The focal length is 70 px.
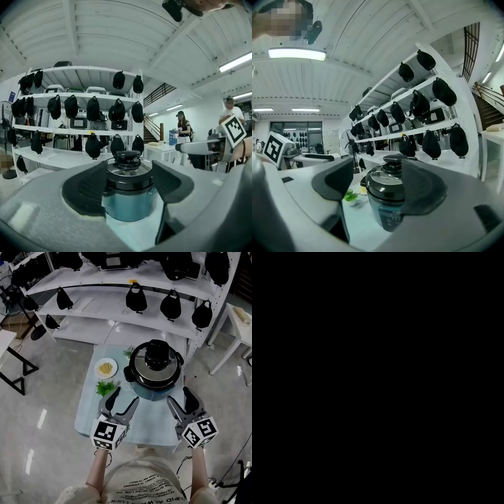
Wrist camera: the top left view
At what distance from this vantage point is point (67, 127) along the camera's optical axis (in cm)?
85.8

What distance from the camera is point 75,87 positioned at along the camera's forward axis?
929mm

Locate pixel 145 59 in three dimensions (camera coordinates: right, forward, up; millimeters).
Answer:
(469, 1526, 1743)

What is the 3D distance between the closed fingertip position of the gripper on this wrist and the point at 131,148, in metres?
1.254

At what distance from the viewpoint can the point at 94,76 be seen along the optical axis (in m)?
0.985

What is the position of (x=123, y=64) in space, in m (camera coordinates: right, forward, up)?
(-0.079, 1.592, 1.572)

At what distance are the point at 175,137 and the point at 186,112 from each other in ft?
11.183

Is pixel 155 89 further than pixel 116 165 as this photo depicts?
Yes

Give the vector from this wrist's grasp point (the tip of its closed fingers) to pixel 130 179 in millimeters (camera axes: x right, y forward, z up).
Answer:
(-3, 93, -114)

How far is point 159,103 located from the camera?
4458 mm

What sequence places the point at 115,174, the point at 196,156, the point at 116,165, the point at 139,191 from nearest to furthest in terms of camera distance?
1. the point at 196,156
2. the point at 139,191
3. the point at 115,174
4. the point at 116,165

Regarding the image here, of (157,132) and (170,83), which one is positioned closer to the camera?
(170,83)

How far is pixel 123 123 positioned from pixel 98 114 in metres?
0.385

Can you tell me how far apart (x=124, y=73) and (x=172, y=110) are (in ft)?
15.199

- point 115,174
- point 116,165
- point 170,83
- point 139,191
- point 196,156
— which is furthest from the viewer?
point 170,83

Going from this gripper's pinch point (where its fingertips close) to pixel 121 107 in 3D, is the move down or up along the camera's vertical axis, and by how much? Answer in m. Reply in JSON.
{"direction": "up", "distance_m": 0.249}

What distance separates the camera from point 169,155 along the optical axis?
167.7 centimetres

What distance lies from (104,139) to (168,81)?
260.0 centimetres

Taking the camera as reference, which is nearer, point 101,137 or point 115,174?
point 115,174

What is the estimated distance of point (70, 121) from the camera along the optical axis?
0.854 m

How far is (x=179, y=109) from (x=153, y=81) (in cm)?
235.1

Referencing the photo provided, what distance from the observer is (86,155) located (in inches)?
43.11

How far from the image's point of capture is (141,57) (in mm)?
1466

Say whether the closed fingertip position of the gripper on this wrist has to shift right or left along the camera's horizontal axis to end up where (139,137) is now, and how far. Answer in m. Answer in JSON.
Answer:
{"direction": "right", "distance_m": 0.138}

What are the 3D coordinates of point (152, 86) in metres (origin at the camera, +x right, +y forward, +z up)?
(1.584, 3.981, 2.394)

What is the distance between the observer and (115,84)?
0.866 m

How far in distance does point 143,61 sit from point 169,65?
75.8 centimetres
